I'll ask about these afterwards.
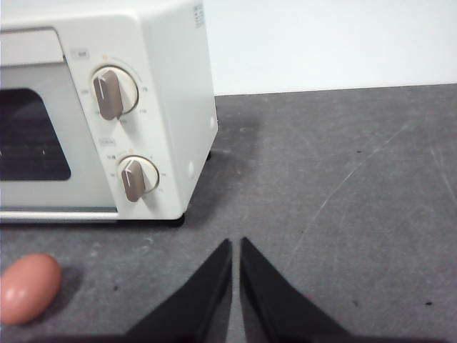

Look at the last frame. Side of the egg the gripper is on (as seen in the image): right
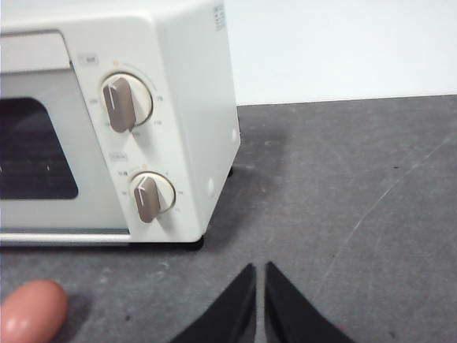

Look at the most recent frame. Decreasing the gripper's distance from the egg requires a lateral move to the left.
